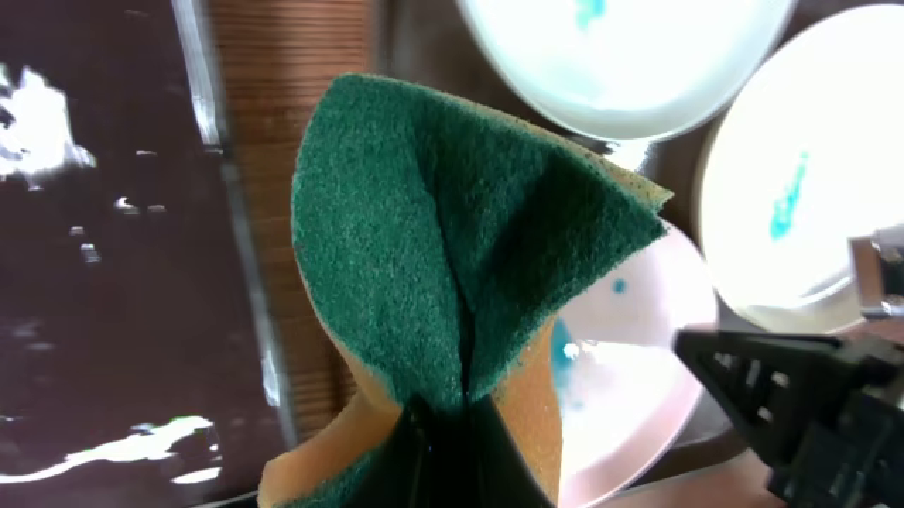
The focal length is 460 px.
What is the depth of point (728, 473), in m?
0.34
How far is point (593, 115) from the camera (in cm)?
22.0
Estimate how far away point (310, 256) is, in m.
0.09
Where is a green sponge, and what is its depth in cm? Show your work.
Position in the image: (466, 218)
Endpoints: (391, 396), (511, 118)
Size in pixels = sqrt((511 - 391)^2 + (396 - 118)^2) = 303 px
True size: about 5.9 cm
Distance from the camera = focal length * true size / size in pixels = 460 * 5.9 / 303 = 9.0 cm
